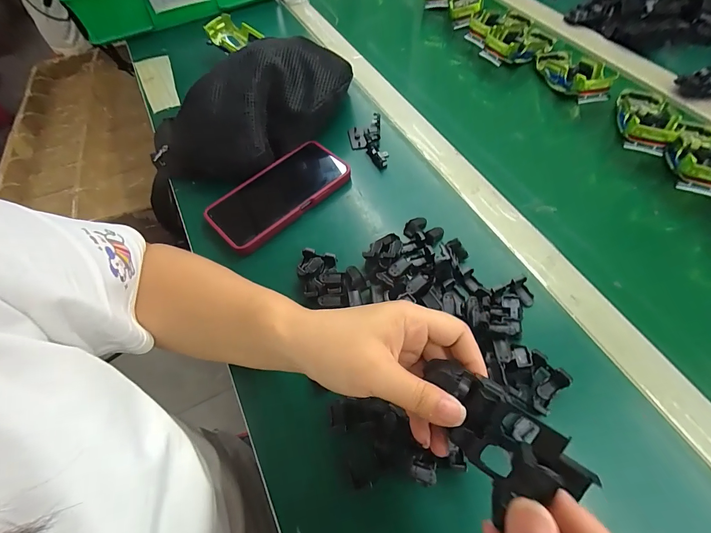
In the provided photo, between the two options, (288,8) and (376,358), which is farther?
(288,8)

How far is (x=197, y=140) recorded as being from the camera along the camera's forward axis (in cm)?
42.0

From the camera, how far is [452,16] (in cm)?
55.5

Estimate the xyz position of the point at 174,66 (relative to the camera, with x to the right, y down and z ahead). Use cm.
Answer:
(-31.4, -34.6, 59.5)

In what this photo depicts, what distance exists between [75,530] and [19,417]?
5.9 centimetres

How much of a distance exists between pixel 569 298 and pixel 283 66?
405 millimetres

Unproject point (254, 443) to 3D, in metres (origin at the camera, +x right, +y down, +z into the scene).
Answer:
(-0.080, 0.141, 0.274)

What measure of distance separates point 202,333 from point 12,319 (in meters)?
0.111

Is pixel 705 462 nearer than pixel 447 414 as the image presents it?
No

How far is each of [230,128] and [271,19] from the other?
0.411m

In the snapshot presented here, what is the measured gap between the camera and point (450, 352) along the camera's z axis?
22.7cm

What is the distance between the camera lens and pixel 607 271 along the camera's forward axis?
13.24 inches

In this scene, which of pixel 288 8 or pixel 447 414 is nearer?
pixel 447 414

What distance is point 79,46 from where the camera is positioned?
3.472 feet

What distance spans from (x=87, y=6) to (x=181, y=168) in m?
0.400

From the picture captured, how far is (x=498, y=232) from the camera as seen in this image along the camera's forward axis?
36.3cm

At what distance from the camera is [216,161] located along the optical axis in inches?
16.29

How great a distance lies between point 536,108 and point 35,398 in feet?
2.030

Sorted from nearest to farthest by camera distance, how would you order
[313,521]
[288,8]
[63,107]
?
[313,521]
[288,8]
[63,107]

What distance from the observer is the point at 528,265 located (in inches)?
13.56

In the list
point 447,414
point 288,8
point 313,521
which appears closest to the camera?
point 447,414

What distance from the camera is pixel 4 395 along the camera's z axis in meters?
0.148

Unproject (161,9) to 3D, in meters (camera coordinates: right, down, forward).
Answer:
(-0.344, -0.456, 0.608)
